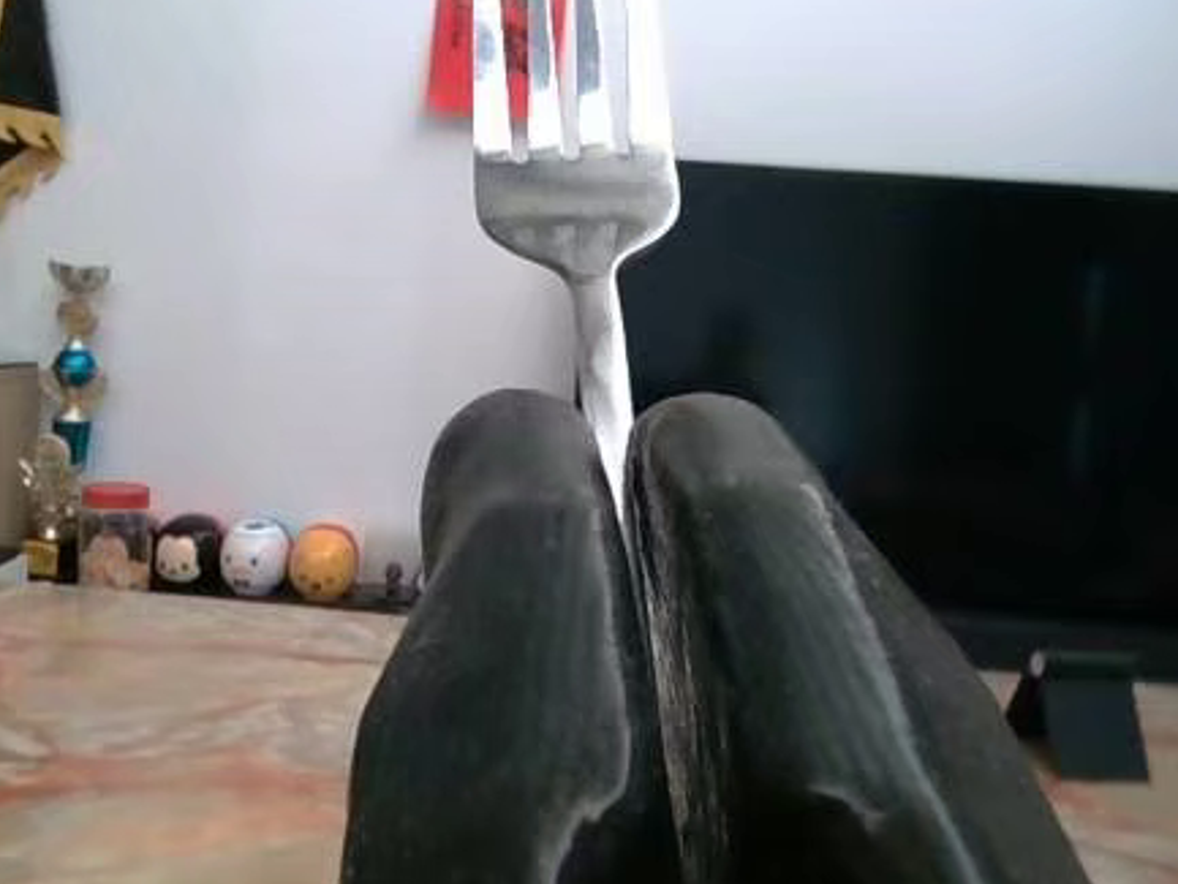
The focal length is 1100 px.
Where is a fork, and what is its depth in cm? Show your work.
Location: (575, 208)
Endpoints: (477, 195), (678, 195)
Span in the image = 678 - 477 = 201 px
True span: about 2.2 cm
Depth = focal length * true span / span in the image = 1100 * 2.2 / 201 = 12.0 cm
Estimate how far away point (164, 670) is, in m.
0.80
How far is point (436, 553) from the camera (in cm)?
8.1
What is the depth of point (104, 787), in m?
0.59
